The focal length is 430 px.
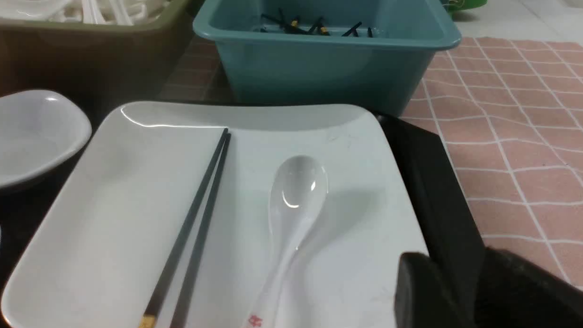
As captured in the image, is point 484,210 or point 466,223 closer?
point 466,223

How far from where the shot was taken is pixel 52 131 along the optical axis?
0.366m

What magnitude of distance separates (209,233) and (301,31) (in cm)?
36.9

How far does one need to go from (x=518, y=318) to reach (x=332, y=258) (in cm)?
19.3

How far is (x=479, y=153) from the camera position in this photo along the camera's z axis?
0.385 meters

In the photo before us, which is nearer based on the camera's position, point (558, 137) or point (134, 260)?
point (134, 260)

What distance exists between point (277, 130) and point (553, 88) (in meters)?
0.338

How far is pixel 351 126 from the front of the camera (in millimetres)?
376

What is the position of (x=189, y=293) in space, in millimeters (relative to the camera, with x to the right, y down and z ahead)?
(-59, 76, 251)

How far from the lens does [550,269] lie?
0.939ft

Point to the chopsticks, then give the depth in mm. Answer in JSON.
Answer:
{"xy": [191, 215], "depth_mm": 300}

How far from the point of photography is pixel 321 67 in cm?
37.4

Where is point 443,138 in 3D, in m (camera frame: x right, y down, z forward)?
(0.143, -0.024, 0.403)

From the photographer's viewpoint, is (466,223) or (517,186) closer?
(466,223)

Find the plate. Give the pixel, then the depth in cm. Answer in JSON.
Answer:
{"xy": [129, 205], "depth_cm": 30.8}

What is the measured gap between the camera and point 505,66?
536mm

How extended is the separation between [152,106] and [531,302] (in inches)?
13.59

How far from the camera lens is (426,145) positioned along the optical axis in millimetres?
346

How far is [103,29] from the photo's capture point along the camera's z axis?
353mm
